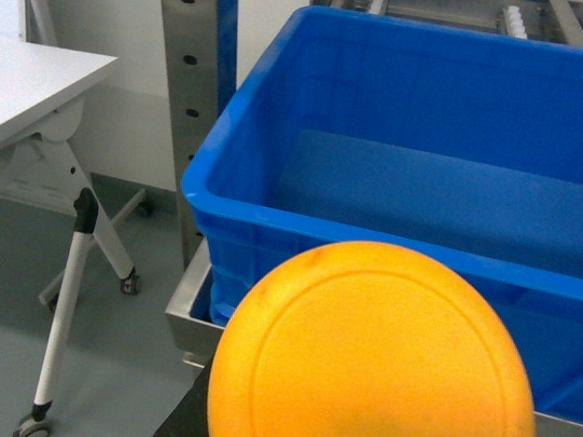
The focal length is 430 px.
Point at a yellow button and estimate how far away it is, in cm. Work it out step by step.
Location: (369, 363)
Opposite edges: (216, 352), (518, 352)
Apparent size = 518 - 216 = 302 px
Actual size: about 5.0 cm
Depth = focal length * actual size / apparent size = 430 * 5.0 / 302 = 7.1 cm
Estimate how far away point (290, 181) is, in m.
0.508
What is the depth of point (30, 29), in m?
0.970
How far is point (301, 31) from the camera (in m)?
0.458
